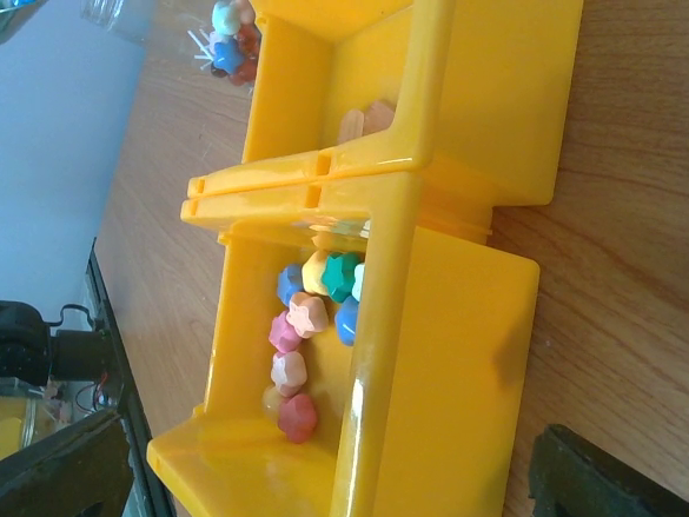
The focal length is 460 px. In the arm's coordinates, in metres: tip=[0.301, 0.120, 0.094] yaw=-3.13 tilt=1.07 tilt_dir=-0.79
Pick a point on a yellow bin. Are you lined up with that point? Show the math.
Yellow bin: pixel (399, 477)
Going straight down, the gripper lands at: (369, 442)
Offset right in the image ≈ -0.009 m (as if seen from straight overhead; perspective puts the point's pixel right of the landing spot)
Offset up in the image ≈ -0.011 m
Image right, in the arm's axes = (cos(yaw), sin(yaw)) = (cos(-3.13), sin(-3.13)) = (-1.000, -0.012)
Image up, in the arm's axes = (-sin(yaw), cos(yaw)) = (0.012, -1.000)
Move = offset right × image right + offset up × image up = -0.009 × (-1.000, -0.012) + (-0.011) × (0.012, -1.000) = (0.009, 0.011) m
Goal = tip + move = (0.301, 0.120) + (0.009, 0.011) = (0.310, 0.131) m
Length of the move = √(0.009² + 0.011²) = 0.014 m
Lined up (within 0.02 m)? 0.014 < 0.02, so yes
